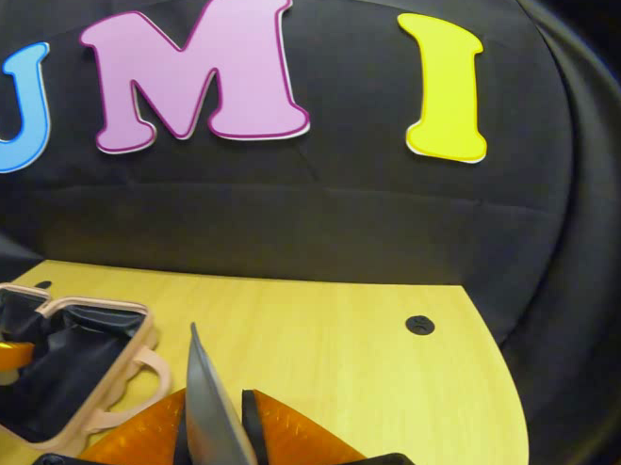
the depth at the suitcase located at (x=65, y=363)?
31.1 centimeters

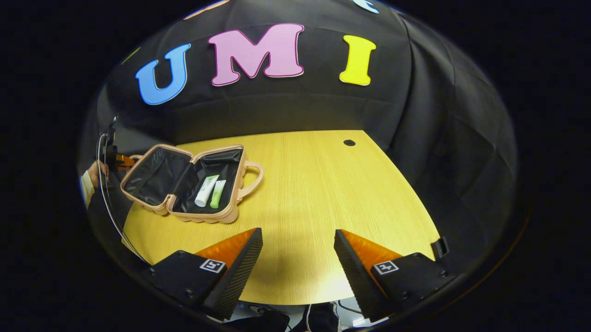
the depth at the handle located at (x=259, y=178)?
41.2 centimeters

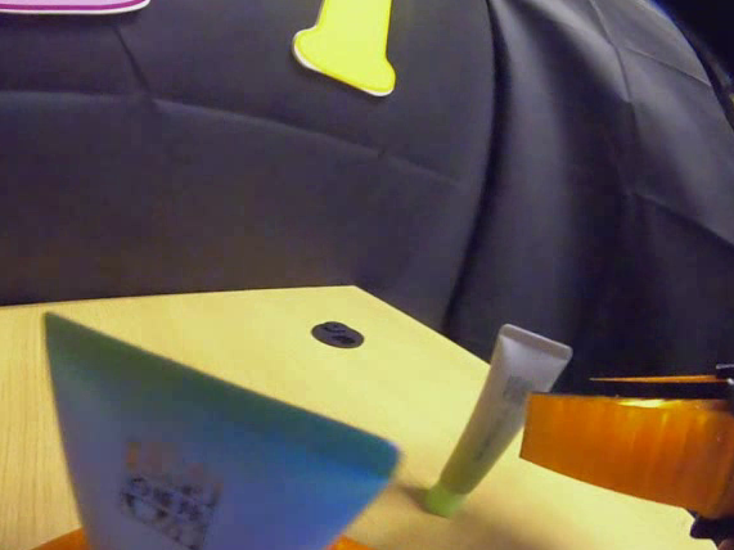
the depth at the wide tube located at (x=203, y=496)?
4.7 centimeters

